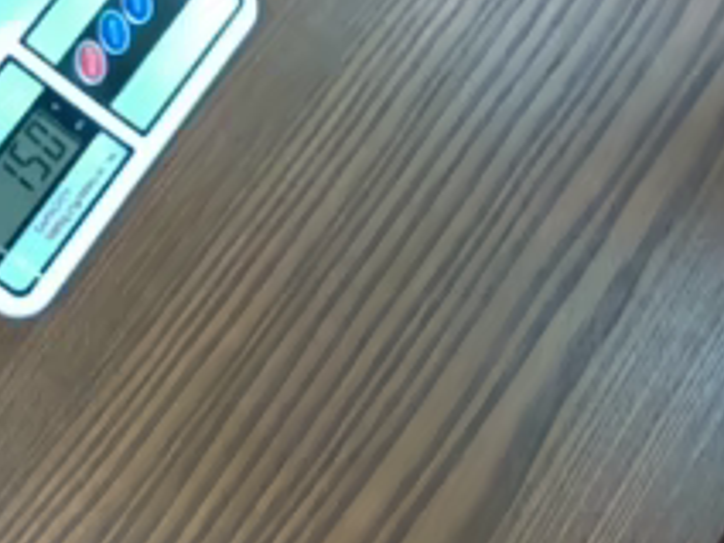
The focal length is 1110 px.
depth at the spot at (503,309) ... 17.0 inches
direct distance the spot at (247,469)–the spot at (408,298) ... 3.5 inches
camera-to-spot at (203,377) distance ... 15.4 inches
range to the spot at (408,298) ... 16.6 inches
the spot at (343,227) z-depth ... 16.6 inches
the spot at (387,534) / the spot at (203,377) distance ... 3.4 inches
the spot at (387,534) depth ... 15.6 inches
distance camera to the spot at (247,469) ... 15.2 inches
